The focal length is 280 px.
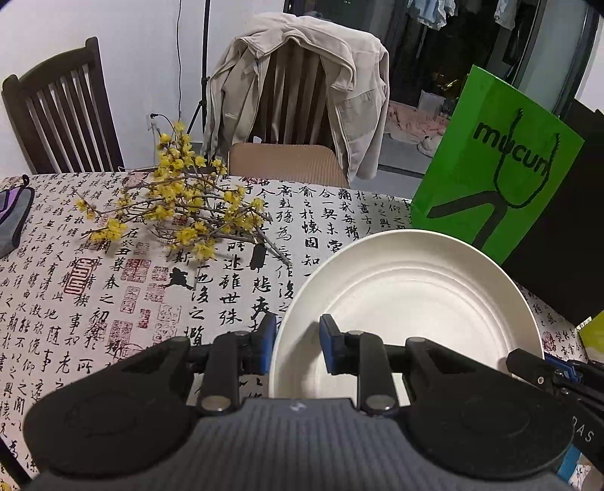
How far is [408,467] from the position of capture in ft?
0.13

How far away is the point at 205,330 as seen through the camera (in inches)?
10.89

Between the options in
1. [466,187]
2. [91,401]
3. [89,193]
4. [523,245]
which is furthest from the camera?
[89,193]

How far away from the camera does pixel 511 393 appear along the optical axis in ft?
0.17

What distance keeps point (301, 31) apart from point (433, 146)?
2080mm

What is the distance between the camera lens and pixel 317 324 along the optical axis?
160mm

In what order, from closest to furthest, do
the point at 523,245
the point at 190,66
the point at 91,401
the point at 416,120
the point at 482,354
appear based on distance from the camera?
the point at 91,401, the point at 482,354, the point at 523,245, the point at 190,66, the point at 416,120

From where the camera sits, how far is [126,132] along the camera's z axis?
3.267 feet

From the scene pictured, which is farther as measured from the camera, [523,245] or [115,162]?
[115,162]

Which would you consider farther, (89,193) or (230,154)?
(230,154)

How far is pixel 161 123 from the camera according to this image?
125.9 cm

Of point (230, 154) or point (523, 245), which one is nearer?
point (523, 245)

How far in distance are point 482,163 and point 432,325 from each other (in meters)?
0.24

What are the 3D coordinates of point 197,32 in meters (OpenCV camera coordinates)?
(-0.508, -1.096, 1.024)

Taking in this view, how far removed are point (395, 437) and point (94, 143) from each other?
106.9cm

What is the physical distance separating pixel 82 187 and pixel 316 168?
0.69 m

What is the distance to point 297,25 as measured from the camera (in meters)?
0.70

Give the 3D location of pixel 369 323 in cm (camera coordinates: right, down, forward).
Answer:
(4.4, 4.5, 17.0)

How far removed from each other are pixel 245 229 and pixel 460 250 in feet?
0.85

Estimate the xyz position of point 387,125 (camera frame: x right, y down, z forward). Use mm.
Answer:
(891, -1278, 2555)

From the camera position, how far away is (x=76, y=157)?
2.130ft

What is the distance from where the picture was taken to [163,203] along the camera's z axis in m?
0.39

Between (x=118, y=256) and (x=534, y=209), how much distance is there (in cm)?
58.1
